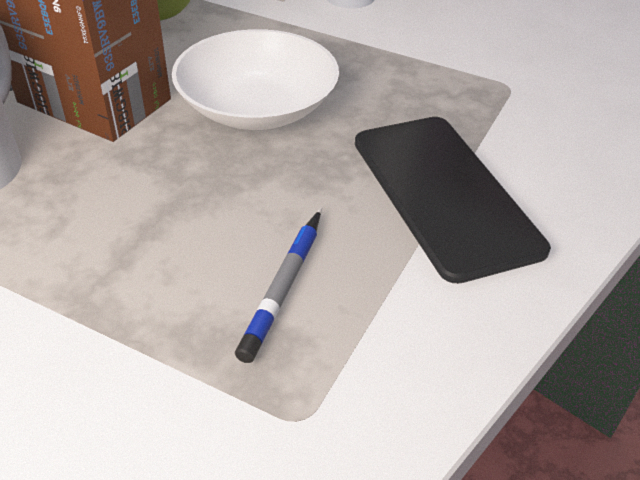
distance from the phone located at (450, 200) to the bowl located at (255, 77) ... 20.1 centimetres
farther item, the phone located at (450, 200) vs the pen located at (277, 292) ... the phone
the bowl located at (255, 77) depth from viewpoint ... 57.5 centimetres
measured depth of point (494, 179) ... 48.4 centimetres
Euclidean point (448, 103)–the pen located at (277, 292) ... 24.1 centimetres
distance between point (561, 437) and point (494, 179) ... 109.6 centimetres
